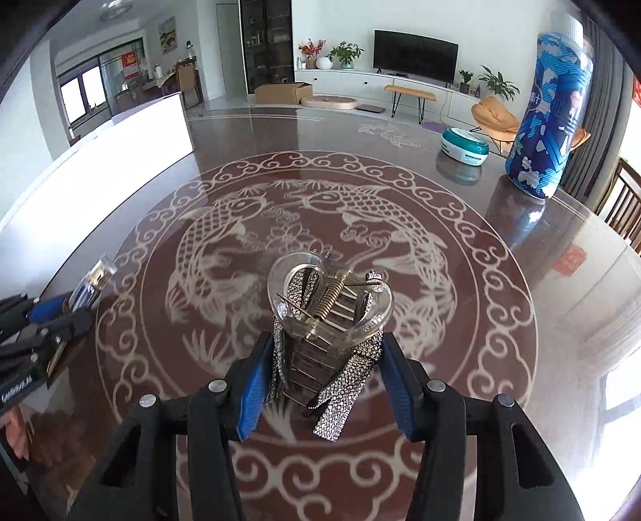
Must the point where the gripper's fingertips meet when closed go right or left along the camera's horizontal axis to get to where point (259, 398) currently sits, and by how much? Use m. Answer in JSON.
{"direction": "left", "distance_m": 0.026}

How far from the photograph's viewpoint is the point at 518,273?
6.17 inches

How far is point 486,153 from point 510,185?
55 millimetres

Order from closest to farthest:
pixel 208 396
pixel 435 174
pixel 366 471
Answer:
pixel 208 396
pixel 366 471
pixel 435 174

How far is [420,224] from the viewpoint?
0.188 meters

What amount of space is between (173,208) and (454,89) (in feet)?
9.192

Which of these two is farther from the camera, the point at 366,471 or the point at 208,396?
the point at 366,471

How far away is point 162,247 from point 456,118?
269.8 cm

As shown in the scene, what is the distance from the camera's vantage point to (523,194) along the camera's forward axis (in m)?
0.240

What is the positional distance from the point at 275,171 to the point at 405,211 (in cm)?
14.0

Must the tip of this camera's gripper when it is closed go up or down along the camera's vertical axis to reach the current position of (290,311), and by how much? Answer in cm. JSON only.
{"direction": "up", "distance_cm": 2.2}

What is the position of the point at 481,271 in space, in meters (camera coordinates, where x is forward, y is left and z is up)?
(0.159, -0.117, 0.003)

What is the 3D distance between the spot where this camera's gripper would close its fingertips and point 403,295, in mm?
56

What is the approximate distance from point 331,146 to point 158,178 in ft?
0.778

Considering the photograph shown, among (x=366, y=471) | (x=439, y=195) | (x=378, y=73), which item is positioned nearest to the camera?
(x=366, y=471)

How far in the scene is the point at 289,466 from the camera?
0.290 ft

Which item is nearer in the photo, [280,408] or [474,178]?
[280,408]

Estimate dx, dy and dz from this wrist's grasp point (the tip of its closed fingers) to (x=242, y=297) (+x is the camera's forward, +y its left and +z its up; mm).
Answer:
(17, 52, 23)

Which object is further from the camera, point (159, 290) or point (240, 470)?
point (159, 290)

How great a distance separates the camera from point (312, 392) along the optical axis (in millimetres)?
100

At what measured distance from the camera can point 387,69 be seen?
1.903 m

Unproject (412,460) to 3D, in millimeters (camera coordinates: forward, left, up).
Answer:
(88, -42, -89)

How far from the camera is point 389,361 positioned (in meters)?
0.092

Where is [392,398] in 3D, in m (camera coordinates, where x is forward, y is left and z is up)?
(0.086, -0.026, -0.048)

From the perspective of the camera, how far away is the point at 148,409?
5.6 cm

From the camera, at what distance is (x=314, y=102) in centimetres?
210.6

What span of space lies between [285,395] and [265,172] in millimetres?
219
